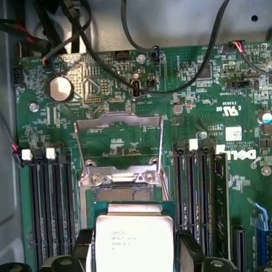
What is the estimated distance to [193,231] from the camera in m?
0.241

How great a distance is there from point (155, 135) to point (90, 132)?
56 mm

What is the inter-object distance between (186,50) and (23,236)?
21.5 cm

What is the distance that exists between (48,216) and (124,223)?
121 millimetres

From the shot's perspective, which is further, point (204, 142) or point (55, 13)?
point (55, 13)

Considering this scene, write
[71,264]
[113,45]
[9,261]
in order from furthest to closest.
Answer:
1. [113,45]
2. [9,261]
3. [71,264]

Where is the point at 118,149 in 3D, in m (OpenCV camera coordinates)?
(-0.015, 0.012, 0.244)

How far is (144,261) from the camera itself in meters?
0.138

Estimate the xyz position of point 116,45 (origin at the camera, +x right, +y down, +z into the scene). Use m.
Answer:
(-0.018, -0.080, 0.259)

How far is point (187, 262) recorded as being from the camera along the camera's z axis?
4.76 inches

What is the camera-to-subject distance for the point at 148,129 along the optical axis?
0.245 metres

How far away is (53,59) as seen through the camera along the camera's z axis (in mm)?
243

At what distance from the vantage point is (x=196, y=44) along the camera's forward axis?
0.261 m

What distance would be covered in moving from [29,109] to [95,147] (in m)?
0.067

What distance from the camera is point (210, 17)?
0.262 meters

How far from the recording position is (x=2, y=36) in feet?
0.747

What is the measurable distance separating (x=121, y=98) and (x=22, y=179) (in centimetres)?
11.1

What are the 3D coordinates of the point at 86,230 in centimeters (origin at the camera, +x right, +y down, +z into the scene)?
(-2.6, 4.9, 14.3)

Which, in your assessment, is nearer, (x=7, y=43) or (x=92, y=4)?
(x=7, y=43)

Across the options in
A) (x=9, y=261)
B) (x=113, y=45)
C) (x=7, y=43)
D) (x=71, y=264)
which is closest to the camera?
(x=71, y=264)

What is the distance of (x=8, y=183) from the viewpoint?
223 mm

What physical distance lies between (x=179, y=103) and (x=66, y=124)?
9.7cm

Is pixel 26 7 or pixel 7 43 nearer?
pixel 7 43
